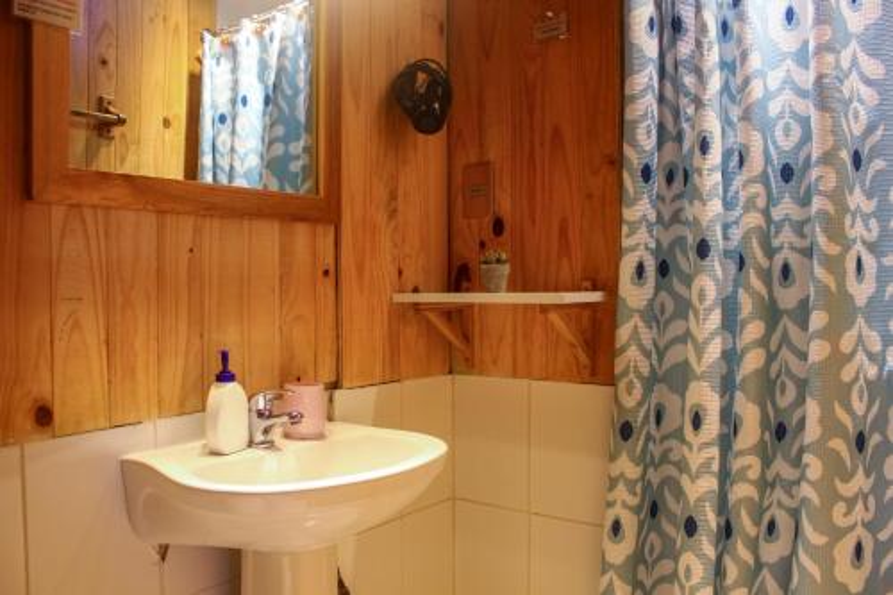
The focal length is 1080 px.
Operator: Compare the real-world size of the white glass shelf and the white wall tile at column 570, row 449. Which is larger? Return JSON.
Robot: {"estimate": "white glass shelf"}
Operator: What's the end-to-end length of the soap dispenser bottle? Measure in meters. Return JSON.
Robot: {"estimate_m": 0.18}
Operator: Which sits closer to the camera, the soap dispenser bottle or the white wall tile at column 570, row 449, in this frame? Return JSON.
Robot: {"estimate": "soap dispenser bottle"}
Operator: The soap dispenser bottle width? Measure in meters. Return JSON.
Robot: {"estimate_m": 0.07}
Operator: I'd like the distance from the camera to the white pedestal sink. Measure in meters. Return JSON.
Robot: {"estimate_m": 1.63}
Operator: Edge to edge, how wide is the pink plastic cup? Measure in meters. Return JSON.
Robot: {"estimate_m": 0.08}
